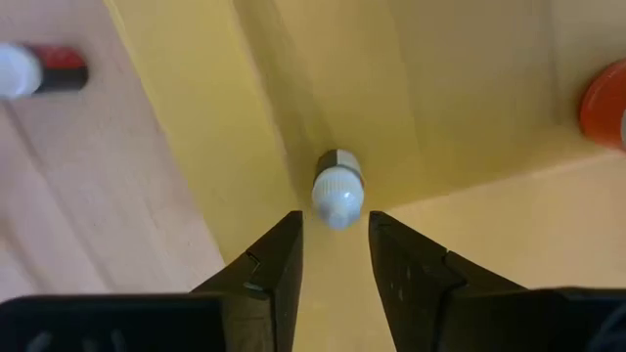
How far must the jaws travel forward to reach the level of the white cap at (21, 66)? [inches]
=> About 0.6 in.
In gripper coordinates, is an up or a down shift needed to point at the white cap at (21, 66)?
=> Up.
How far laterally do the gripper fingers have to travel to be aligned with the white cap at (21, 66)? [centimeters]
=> Left: 10.7 cm.
